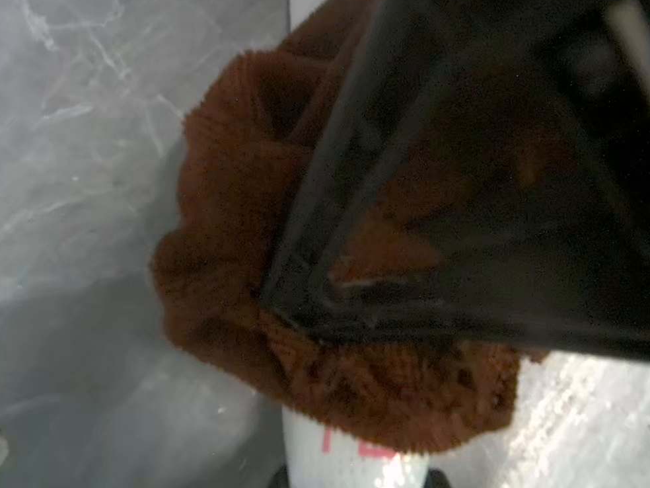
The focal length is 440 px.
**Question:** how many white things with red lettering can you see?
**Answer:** there's just one, peeking out at the bottom.

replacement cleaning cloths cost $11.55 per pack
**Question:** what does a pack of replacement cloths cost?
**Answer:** $11.55 per pack

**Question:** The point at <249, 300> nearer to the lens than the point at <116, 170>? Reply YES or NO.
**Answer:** YES

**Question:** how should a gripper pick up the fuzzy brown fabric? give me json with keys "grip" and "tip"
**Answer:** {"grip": "pinch a raised fold", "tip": "lift slowly so it doesn't drag what's under it"}

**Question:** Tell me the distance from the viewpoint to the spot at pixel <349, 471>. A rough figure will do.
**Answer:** Roughly 0.09 meters.

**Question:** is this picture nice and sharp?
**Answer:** no, it's fairly soft and blurry, especially on the dark part up close.

